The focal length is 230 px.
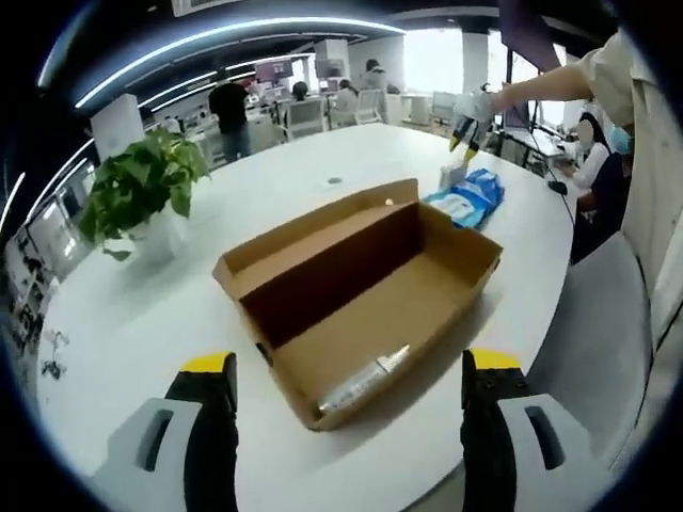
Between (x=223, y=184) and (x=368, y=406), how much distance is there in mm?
805

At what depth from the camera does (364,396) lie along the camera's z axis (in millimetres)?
163

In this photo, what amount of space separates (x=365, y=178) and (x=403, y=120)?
14.746ft

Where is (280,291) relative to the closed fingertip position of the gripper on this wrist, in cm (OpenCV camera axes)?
(-7.7, -0.8, 12.4)

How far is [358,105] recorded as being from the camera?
8.647 ft

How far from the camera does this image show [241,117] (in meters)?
2.084

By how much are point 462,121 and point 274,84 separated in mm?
3325

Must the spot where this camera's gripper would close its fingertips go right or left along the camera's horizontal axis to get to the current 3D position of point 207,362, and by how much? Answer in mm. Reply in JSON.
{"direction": "left", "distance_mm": 67}

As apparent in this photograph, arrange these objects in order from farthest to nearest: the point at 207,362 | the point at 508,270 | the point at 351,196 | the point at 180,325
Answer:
the point at 351,196
the point at 508,270
the point at 180,325
the point at 207,362

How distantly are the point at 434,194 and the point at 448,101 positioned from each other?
4.334m

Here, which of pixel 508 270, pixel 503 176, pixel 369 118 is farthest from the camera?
pixel 369 118

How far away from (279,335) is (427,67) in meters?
5.884

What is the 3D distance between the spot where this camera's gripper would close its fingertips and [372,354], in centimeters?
14.9

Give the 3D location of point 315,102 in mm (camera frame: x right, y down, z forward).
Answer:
(-395, -1731, 2137)

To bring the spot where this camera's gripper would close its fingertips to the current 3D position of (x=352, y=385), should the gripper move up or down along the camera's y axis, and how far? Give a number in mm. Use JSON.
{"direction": "down", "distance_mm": 82}

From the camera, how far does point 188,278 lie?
14.43 inches

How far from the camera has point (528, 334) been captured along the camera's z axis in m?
0.235

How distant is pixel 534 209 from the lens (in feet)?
1.505

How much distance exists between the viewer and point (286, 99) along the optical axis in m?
2.602

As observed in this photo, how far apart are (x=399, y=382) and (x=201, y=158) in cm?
60.9

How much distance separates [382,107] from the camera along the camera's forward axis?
9.974 feet

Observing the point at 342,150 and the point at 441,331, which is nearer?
the point at 441,331

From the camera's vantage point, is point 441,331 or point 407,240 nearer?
point 441,331

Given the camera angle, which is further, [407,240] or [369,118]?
[369,118]

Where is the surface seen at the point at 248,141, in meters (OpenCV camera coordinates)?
(-1.269, -1.410, 2.353)

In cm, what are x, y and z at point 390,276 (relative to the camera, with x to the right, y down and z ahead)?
(6.1, 3.4, 34.0)

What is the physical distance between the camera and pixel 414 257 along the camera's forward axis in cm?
36.5
